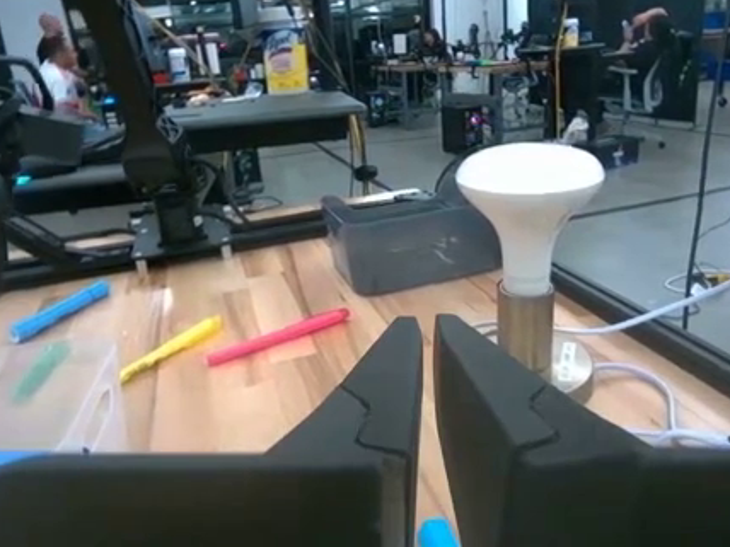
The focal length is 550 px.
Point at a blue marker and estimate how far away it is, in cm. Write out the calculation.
Location: (29, 326)
Edges: (11, 337), (108, 283)
Apparent size = √((108 - 11)² + (337 - 283)²) = 111 px
Real size ≈ 11.3 cm
Distance from the camera = focal length × real size / apparent size = 550 × 11.3 / 111 = 56.0 cm
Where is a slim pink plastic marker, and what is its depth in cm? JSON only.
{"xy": [333, 317], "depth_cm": 52.6}
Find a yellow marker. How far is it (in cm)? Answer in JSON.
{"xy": [207, 328], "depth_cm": 52.5}
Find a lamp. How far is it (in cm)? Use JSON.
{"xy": [526, 181], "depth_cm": 33.6}
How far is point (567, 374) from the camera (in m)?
0.393
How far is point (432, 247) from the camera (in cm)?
58.3
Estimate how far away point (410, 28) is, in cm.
513.9
